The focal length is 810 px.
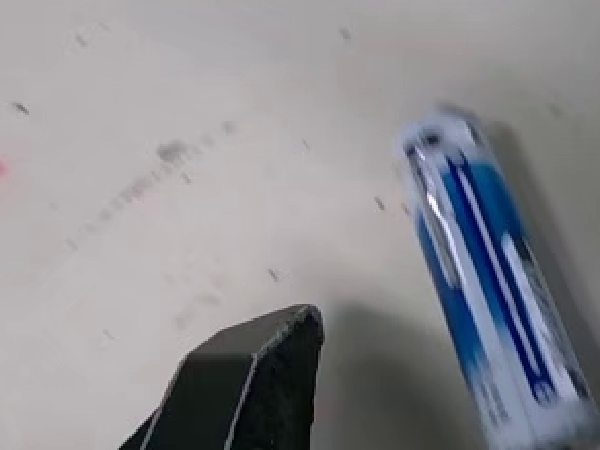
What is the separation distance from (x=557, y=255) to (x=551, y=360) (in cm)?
2.4

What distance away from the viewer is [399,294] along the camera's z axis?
11.0 cm

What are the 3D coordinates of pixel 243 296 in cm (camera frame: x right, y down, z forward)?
(-0.8, 1.0, 11.4)

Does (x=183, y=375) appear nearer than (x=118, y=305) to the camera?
Yes

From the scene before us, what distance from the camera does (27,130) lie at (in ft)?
0.458

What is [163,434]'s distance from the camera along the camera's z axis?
6.9 cm

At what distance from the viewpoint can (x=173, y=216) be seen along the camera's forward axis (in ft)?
0.408

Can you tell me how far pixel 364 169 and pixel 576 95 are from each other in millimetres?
35

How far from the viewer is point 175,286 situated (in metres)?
0.117

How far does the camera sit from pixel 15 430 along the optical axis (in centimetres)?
11.0

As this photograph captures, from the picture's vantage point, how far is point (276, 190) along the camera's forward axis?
0.123 m

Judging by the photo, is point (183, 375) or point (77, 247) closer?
point (183, 375)

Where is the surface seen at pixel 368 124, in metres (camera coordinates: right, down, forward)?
(0.011, -0.016, 0.126)

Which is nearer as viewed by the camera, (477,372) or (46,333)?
(477,372)

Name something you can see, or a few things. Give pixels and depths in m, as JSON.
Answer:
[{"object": "battery", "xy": [500, 319], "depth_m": 0.092}]

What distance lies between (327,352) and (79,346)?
35mm

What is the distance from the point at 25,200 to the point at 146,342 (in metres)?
0.034

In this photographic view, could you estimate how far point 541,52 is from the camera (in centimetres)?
12.7
